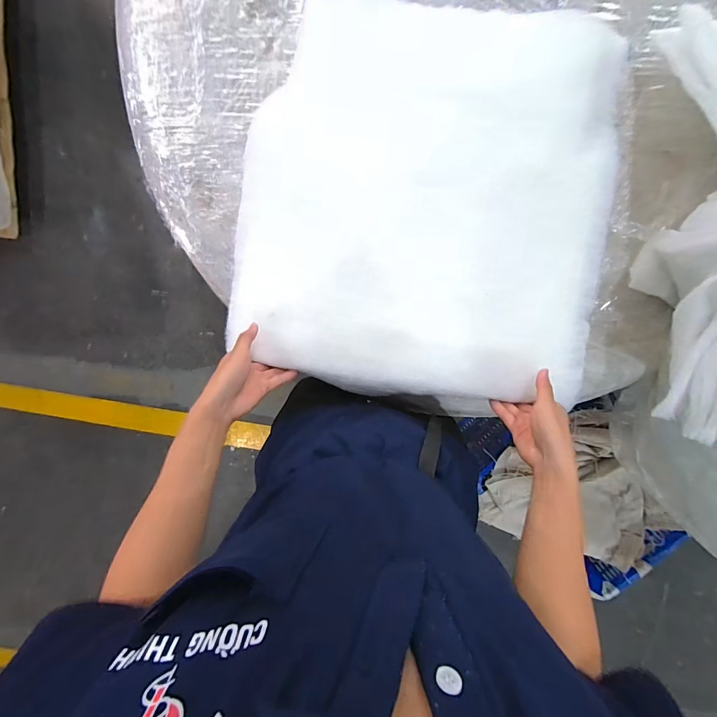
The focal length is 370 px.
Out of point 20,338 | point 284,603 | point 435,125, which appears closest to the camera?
point 284,603

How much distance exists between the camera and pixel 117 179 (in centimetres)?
137.0

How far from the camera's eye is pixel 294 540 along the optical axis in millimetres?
258

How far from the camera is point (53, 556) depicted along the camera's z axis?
155.7cm

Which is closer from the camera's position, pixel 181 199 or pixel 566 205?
pixel 566 205

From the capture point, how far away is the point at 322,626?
184 mm

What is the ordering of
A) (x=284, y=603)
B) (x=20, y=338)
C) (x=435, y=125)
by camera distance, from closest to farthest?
(x=284, y=603) < (x=435, y=125) < (x=20, y=338)

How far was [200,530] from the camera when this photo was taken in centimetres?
43.6

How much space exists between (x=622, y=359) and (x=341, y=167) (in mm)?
567

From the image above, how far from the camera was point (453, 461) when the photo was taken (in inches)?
19.58

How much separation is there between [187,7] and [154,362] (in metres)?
1.227

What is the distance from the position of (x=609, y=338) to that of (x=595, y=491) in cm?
83.4

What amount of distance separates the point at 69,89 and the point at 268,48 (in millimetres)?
1335

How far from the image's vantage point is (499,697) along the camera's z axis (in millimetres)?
162

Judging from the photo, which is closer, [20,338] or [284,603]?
[284,603]

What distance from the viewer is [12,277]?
1.367 meters

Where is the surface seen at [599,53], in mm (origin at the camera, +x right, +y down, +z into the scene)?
(309, -391, 473)

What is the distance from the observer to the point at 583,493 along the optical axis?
3.983ft

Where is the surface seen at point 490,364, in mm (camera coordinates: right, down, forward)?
(200, 9, 552)

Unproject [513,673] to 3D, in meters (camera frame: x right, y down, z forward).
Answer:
(0.075, 0.153, 0.176)

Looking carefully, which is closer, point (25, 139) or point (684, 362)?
point (684, 362)

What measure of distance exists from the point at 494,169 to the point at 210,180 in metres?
0.441

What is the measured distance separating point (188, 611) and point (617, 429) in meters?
0.968
